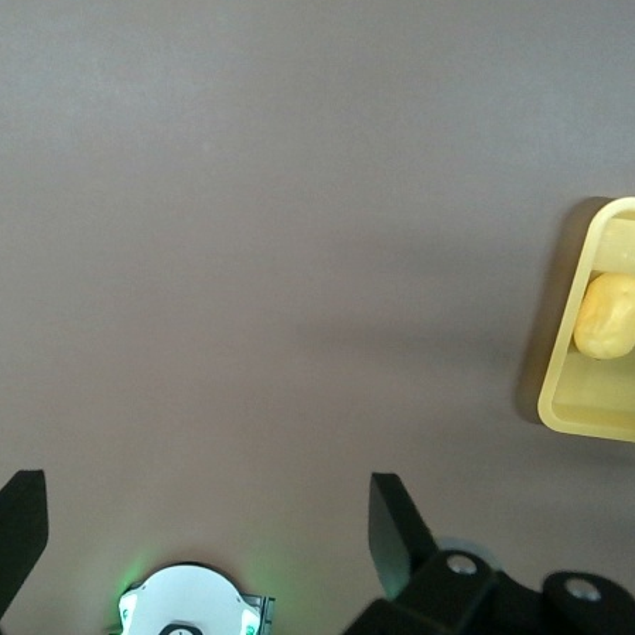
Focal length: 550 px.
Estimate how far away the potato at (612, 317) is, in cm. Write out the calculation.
Actual span ≈ 8.9 cm
Opposite edges: (597, 358), (629, 275)
Span in the image = √((629 − 597)² + (358 − 275)²) = 89 px
Depth = focal length × actual span ÷ span in the image = 550 × 8.9 ÷ 89 = 55.0 cm
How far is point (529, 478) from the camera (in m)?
0.64
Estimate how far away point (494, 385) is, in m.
0.61
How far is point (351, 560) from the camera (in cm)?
68.4
